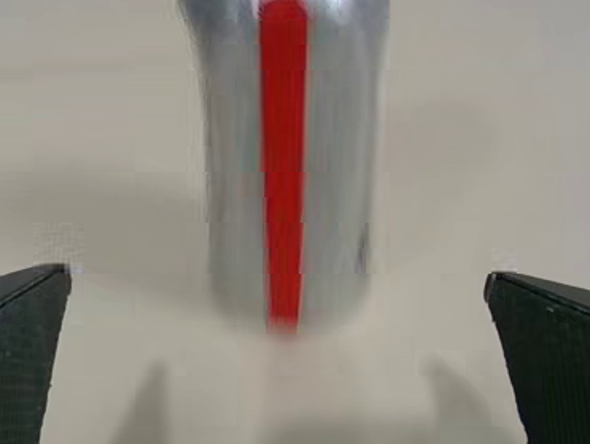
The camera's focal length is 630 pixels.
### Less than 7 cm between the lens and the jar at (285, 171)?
No

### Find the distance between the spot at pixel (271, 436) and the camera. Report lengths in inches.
Roughly 6 in

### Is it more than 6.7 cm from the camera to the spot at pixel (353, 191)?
Yes

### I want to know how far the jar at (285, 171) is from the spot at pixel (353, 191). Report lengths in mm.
Roughly 22 mm

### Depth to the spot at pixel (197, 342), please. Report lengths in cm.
Roughly 17 cm

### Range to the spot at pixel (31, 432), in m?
Roughly 0.08 m

